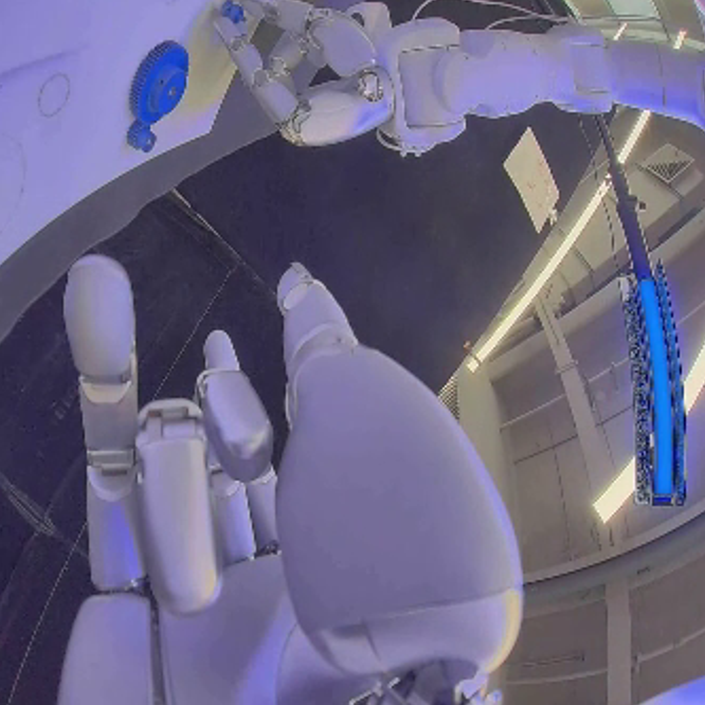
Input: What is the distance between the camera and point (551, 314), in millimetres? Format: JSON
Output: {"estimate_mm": 2777}
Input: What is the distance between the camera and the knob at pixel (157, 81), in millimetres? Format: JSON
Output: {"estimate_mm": 151}
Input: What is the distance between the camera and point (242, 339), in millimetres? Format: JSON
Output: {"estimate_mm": 852}
